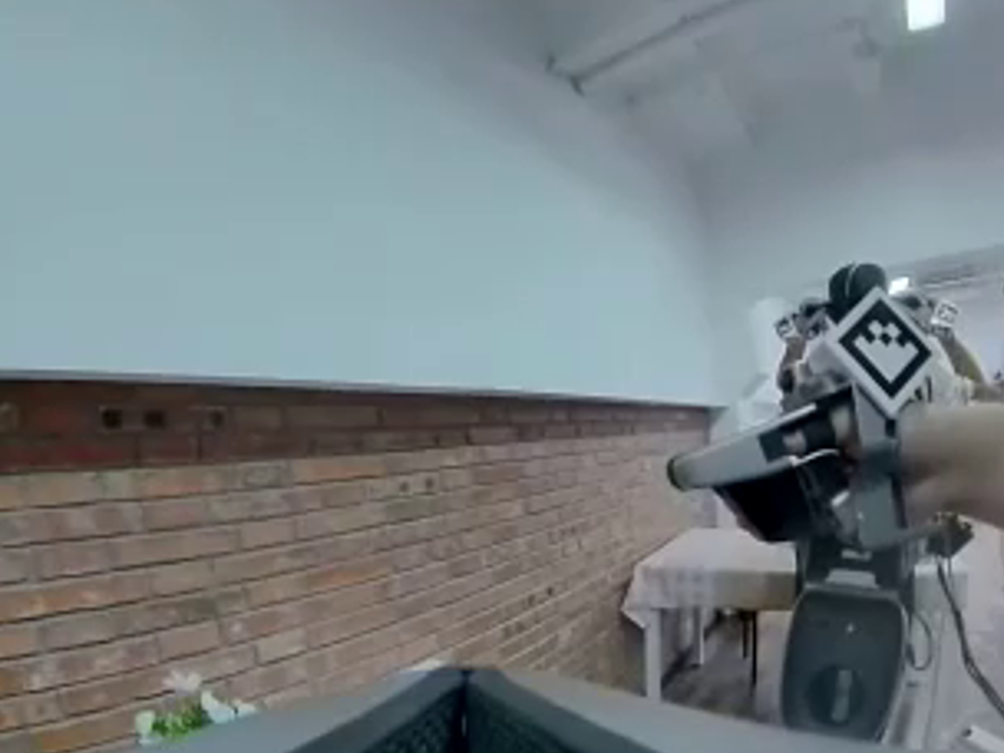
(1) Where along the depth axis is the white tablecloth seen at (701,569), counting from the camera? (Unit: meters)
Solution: 1.762 meters.
